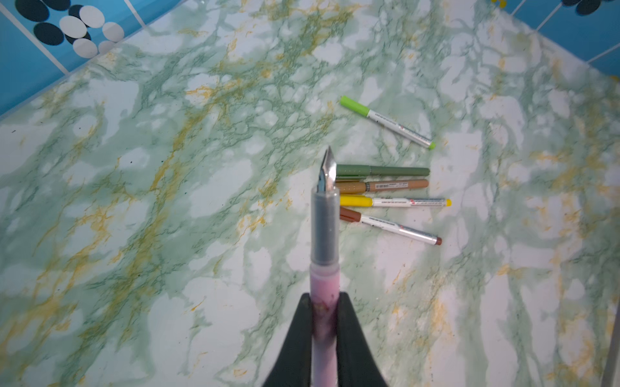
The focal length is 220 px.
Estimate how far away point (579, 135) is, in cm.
33.4
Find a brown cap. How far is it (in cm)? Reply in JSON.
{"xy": [349, 215], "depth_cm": 25.1}
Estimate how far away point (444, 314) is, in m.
0.239
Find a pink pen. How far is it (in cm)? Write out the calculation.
Position in the image: (328, 282)
Edges: (310, 267), (339, 267)
Apparent size = 339 - 310 = 29 px
Real size ≈ 1.1 cm
Depth = focal length · real size / apparent size = 220 · 1.1 / 29 = 8.3 cm
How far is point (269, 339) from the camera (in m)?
0.216
